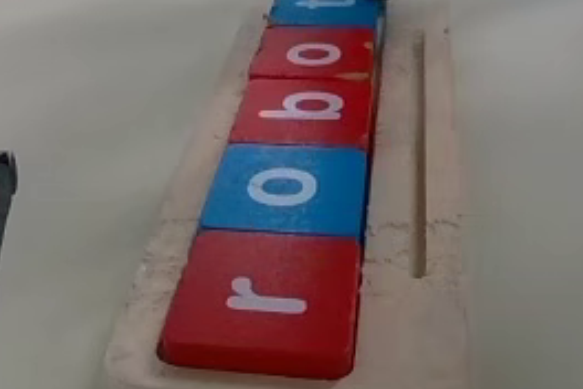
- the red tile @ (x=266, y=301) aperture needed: 1 inch
